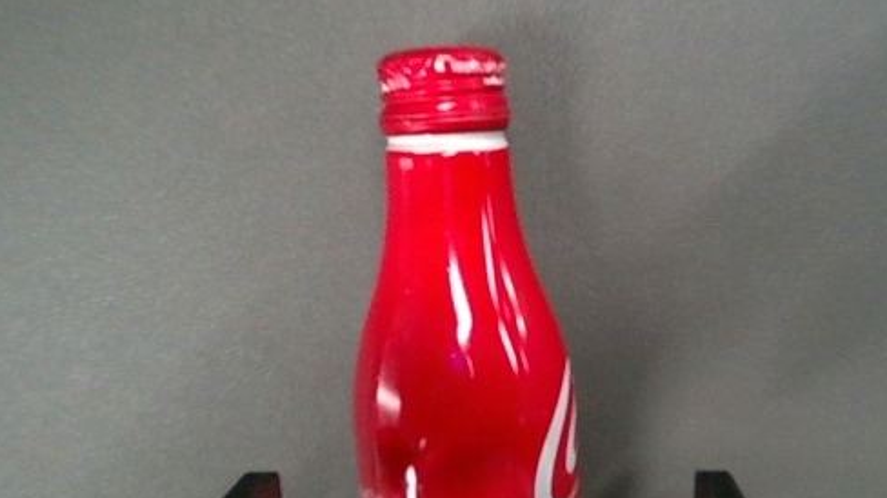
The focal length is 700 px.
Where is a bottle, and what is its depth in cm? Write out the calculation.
Location: (466, 406)
Endpoints: (356, 368), (567, 361)
Size in the image = √((567 - 356)² + (368 - 361)²) = 211 px
Real size ≈ 4.5 cm
Depth = focal length · real size / size in the image = 700 · 4.5 / 211 = 14.9 cm
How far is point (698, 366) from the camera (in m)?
0.189
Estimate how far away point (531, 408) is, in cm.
14.1
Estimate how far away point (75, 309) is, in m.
0.183
